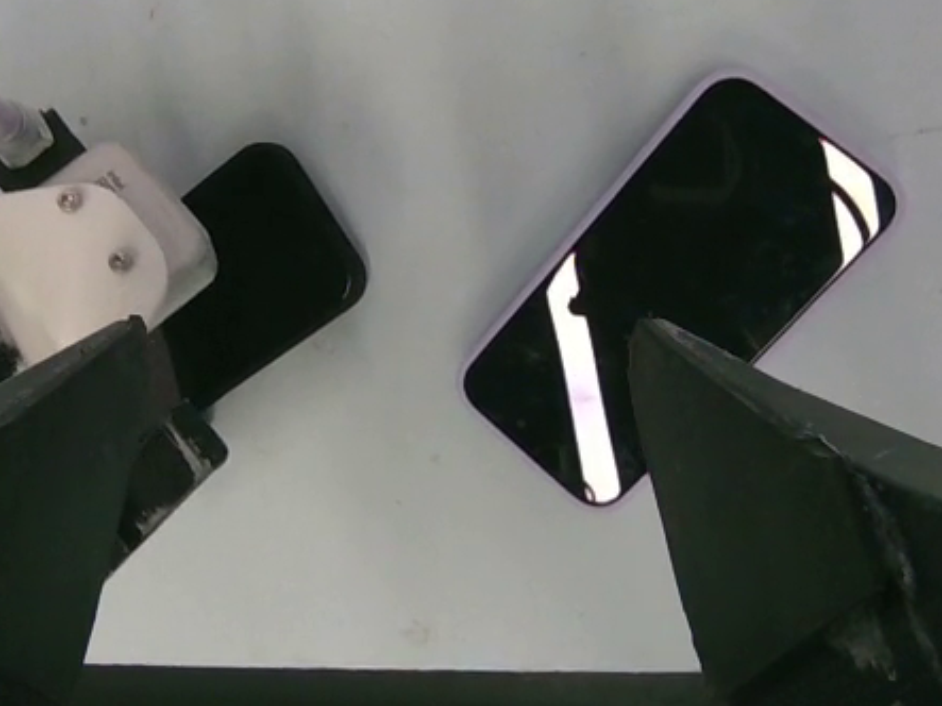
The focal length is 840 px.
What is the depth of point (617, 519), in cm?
30.5
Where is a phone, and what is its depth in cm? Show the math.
Location: (741, 211)
Edge pixels: (532, 457), (818, 127)
Apparent span = sqrt((818 - 532)^2 + (457 - 127)^2) = 437 px
Actual span ≈ 14.8 cm
Distance = focal length * actual span / apparent span = 840 * 14.8 / 437 = 28.4 cm
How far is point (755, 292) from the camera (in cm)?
27.3
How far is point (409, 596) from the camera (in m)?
0.34
